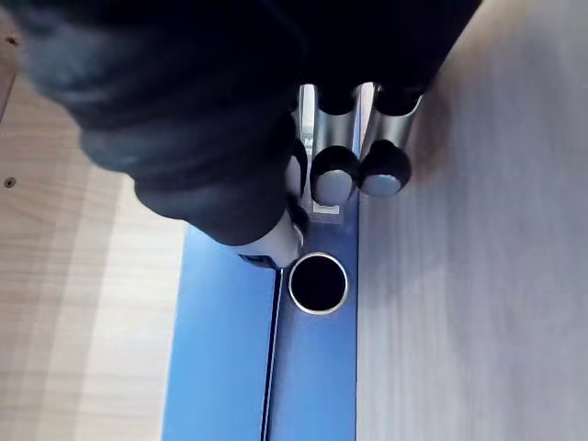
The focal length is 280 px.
**Question:** Range to the smooth blue folder @ x=313, y=367 in cm?
**Answer:** 14.9 centimetres

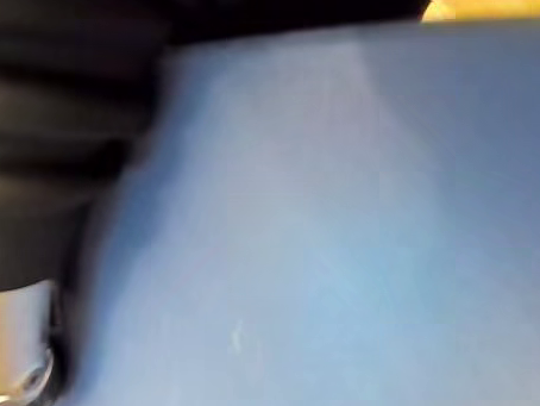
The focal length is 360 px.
**Question:** Range to the folder @ x=347, y=276 in cm?
**Answer:** 9.2 centimetres

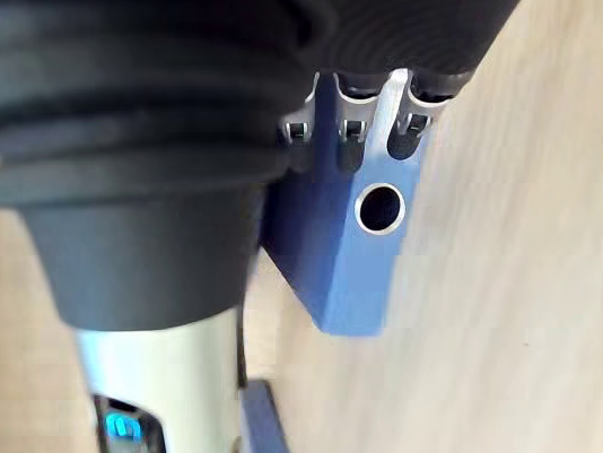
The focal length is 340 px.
**Question:** Range to the spot at x=539, y=26 in cm?
**Answer:** 13.2 centimetres

